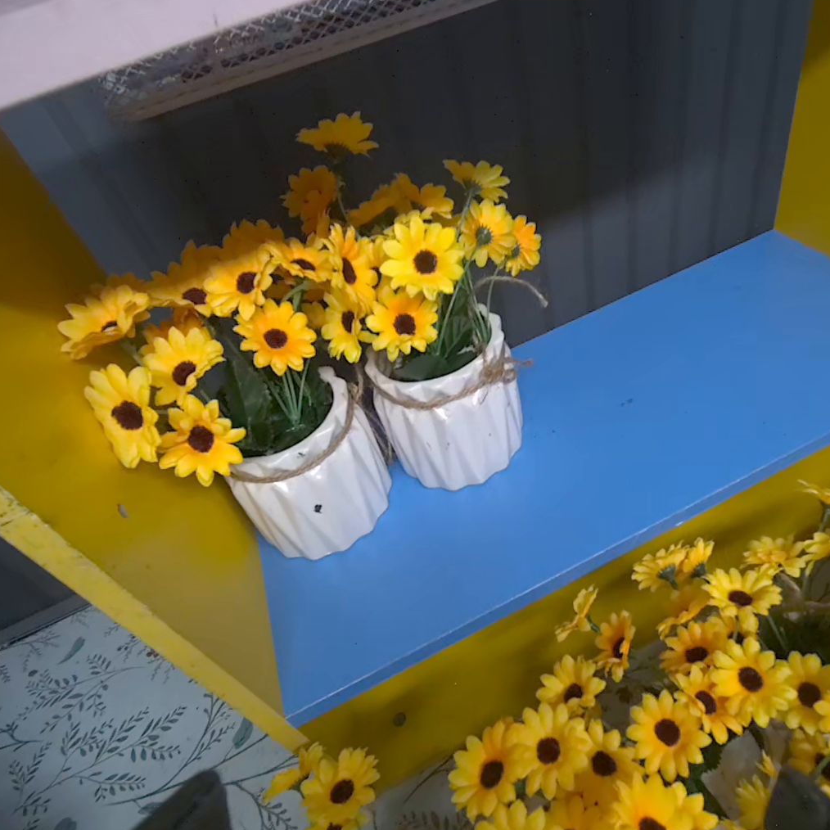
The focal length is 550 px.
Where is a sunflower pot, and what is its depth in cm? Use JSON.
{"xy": [311, 511], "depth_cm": 31.7}
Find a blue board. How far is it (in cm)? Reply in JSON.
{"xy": [726, 371], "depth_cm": 38.1}
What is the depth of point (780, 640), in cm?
31.1
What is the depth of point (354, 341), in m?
0.28
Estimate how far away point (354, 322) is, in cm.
27.9
